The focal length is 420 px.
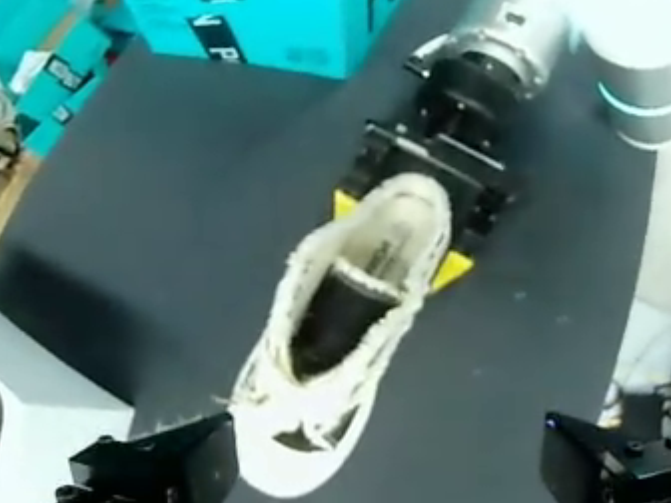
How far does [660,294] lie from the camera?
98.4 cm

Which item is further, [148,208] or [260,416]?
[148,208]

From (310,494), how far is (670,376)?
1.04 metres

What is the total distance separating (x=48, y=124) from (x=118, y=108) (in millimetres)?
990

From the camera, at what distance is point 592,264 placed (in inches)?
12.95

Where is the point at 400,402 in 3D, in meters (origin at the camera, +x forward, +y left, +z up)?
(0.310, -0.049, -0.117)

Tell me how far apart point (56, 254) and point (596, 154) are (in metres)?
0.58

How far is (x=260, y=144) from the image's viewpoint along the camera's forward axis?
15.93 inches

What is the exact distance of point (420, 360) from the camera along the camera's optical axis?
12.56 inches

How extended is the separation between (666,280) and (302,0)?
126.5cm

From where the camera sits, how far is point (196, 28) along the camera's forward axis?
1.338 ft

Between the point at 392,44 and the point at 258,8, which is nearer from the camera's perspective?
the point at 258,8

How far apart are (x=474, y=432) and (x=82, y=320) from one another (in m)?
0.38

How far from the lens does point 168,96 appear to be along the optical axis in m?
0.45

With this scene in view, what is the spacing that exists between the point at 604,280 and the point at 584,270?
0.02 m

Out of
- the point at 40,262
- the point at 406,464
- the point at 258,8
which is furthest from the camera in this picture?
the point at 40,262

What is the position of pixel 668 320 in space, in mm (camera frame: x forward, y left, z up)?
(888, -909, -180)

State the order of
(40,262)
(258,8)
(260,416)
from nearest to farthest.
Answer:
(260,416) → (258,8) → (40,262)

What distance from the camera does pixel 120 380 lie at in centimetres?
34.0

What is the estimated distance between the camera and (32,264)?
395 mm

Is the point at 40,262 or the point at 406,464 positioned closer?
the point at 406,464

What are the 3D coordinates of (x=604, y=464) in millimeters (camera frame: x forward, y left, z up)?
(65, -54, -43)

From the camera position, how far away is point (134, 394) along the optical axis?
335 mm
